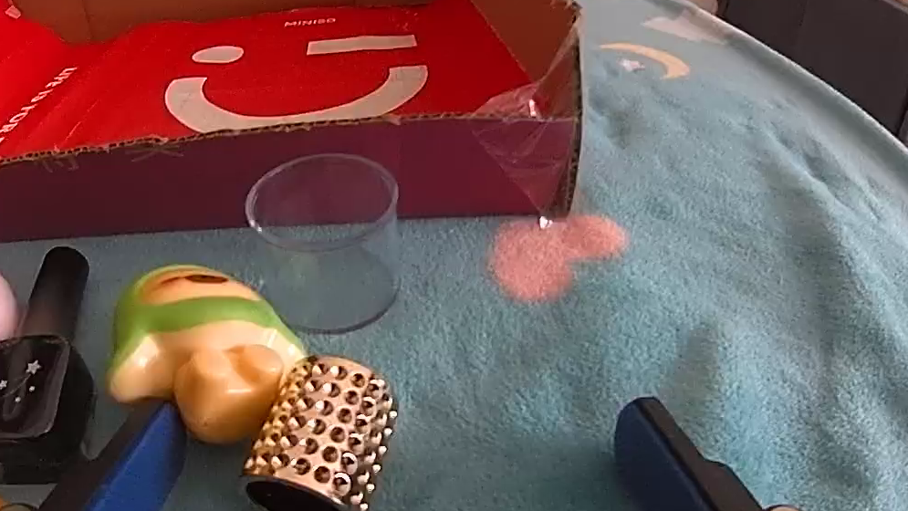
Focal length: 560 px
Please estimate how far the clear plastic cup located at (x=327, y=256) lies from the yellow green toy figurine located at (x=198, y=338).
The vector from the clear plastic cup located at (x=327, y=256) to the yellow green toy figurine located at (x=198, y=338) has a length of 3.7 cm.
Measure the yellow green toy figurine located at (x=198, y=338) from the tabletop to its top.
The yellow green toy figurine located at (x=198, y=338) rises 3.0 cm from the tabletop.
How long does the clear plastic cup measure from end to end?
The physical length of the clear plastic cup comes to roughly 5.1 cm.
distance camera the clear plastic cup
The camera sees the clear plastic cup at a depth of 13.1 cm.
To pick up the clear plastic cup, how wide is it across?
A grasp on the clear plastic cup requires a jaw opening of about 3.4 cm.
